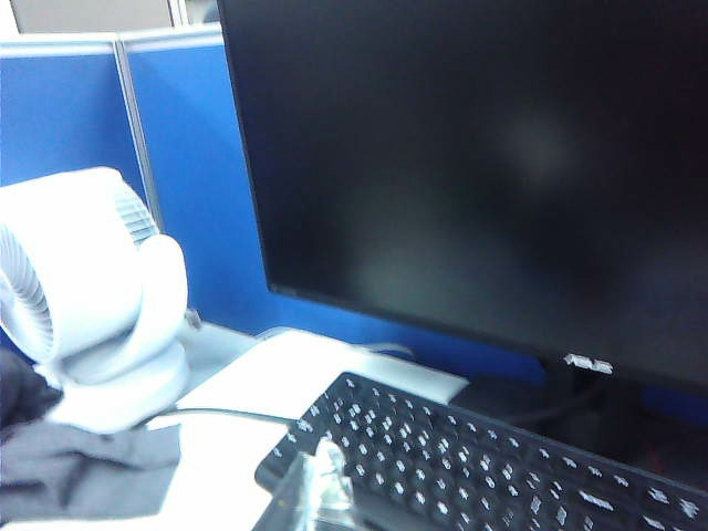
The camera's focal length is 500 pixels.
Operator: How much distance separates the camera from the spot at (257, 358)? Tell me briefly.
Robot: Maybe 64.5 centimeters.
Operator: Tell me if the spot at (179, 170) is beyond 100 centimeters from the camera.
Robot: No.
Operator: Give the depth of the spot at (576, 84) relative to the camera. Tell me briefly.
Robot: 29.9 centimeters or so.
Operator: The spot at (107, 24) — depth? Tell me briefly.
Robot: Looks like 162.8 centimeters.
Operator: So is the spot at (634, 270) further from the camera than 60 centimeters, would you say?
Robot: No.
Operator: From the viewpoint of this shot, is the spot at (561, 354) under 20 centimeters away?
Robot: No.
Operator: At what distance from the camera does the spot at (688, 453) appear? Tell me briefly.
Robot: Depth: 44.1 centimeters.
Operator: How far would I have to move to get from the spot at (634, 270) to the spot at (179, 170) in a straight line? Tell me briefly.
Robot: The distance is about 62.3 centimeters.
